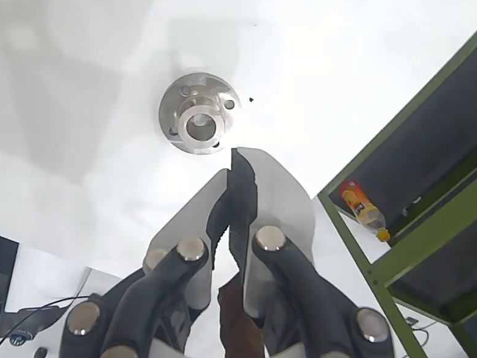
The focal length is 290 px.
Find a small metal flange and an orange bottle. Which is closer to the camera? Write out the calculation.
Small metal flange: at (198, 113), depth ≈ 17.6 cm
Orange bottle: at (366, 211), depth ≈ 82.2 cm
Comparison: 17.6 < 82.2
Closer to the camera: small metal flange
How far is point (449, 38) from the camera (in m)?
0.19
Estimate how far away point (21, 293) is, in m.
0.67
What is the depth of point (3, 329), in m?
0.71
